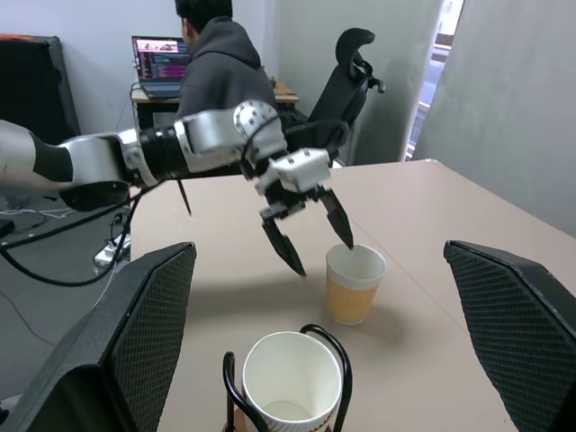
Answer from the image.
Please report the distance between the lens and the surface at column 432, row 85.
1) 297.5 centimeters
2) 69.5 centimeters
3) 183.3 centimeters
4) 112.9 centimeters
4
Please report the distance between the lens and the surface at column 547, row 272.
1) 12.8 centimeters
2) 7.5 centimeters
2
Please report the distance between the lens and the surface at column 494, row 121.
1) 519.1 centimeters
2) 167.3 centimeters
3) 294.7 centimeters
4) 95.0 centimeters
4
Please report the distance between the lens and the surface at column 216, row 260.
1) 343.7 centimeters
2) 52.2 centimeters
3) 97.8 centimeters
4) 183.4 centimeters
2
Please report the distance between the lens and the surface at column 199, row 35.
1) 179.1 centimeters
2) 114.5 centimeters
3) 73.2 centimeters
2
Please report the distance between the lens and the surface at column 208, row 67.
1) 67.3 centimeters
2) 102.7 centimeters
2
